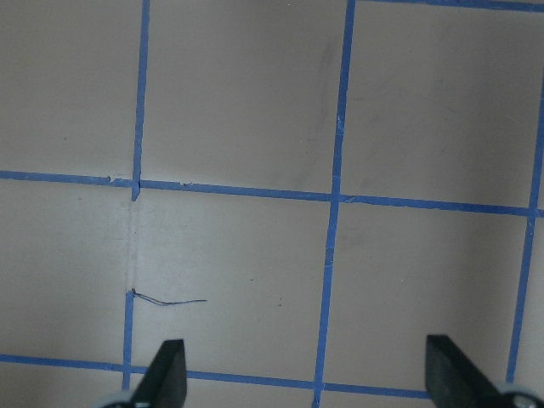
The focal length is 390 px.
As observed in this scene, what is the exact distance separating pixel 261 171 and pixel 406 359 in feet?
0.980

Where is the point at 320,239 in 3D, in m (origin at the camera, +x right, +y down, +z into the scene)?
(0.054, 0.047, 0.487)

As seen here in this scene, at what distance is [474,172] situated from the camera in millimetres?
474

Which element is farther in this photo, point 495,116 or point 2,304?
point 2,304

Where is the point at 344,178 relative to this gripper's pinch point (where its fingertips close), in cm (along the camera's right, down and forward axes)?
(7.2, -8.7, 32.0)

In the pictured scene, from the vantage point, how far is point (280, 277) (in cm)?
49.2

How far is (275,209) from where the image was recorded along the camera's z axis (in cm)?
48.5

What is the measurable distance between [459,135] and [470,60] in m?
0.088

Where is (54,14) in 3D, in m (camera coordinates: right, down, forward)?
(-0.270, -0.227, 0.475)

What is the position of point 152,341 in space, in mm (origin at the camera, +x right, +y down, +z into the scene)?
(-160, 179, 503)

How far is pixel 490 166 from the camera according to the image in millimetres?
473

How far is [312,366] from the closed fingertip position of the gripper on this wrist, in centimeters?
37.3

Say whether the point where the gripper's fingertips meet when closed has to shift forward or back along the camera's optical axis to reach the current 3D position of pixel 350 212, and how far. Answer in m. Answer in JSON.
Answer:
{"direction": "forward", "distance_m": 0.323}

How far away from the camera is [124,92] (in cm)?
48.0

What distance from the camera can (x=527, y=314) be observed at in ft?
1.593

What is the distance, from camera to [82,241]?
496 millimetres

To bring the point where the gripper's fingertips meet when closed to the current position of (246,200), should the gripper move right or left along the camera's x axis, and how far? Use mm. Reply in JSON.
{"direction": "left", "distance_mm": 49}

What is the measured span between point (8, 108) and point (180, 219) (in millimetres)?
255

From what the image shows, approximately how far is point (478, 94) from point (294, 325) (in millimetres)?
359

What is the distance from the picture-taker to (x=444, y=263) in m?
0.484

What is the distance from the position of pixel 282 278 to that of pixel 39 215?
31.7 cm

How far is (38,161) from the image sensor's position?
1.607ft

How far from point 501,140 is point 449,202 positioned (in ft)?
0.315

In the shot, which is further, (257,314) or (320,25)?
(257,314)
